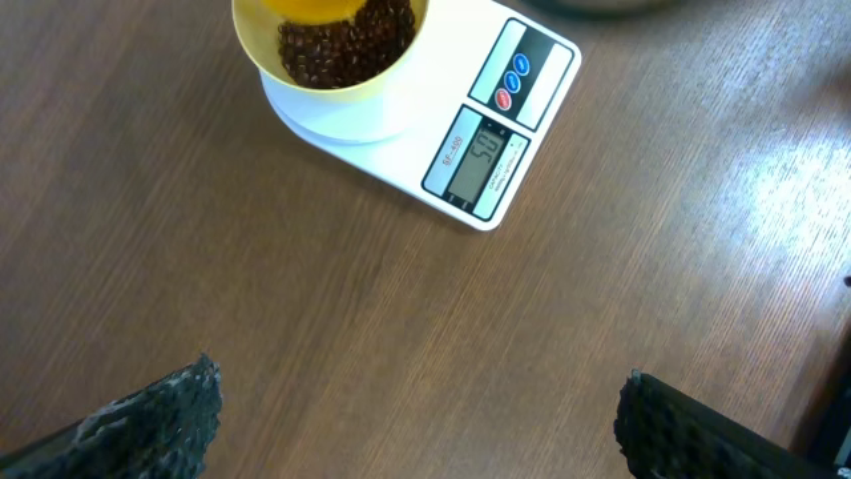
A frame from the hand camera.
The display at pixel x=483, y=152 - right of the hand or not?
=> Yes
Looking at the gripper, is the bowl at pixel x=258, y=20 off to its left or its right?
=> Left, that's it.
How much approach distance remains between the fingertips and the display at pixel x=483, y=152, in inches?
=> 9 in forward.
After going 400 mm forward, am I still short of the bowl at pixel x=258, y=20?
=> No
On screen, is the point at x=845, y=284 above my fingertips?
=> Yes.
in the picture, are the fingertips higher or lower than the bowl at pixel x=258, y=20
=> The fingertips are lower in the picture.
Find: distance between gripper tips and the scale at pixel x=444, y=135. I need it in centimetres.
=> Around 24 cm, I'd say.
